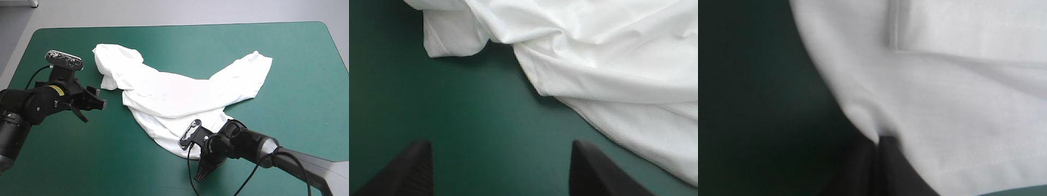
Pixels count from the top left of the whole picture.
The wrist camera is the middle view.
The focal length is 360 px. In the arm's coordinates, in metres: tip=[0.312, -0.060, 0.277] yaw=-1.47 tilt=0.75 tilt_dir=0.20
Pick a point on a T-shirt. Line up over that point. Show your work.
T-shirt: at (590, 30)
Where the gripper would land: (525, 195)
Gap right in the image ≈ 0.070 m
Gap up in the image ≈ 0.144 m
Image right, in the arm's axes = (cos(yaw), sin(yaw)) = (cos(-1.47), sin(-1.47)) = (0.101, -0.995)
Image up, in the arm's axes = (-sin(yaw), cos(yaw)) = (0.995, 0.101)
Move = gap right × image right + gap up × image up = 0.070 × (0.101, -0.995) + 0.144 × (0.995, 0.101) = (0.150, -0.055) m
Target = tip + move = (0.312, -0.060) + (0.150, -0.055) = (0.462, -0.115) m
Distance to move = √(0.150² + (-0.055)²) = 0.160 m
Lined up to begin with (within 0.02 m)? 0.160 ≥ 0.02, so no
